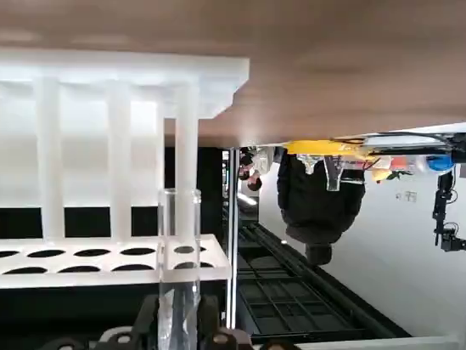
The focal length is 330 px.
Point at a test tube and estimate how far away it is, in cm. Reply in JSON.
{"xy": [178, 251], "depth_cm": 13.6}
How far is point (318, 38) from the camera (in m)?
0.100
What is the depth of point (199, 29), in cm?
9.2
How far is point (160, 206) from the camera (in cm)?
14.1
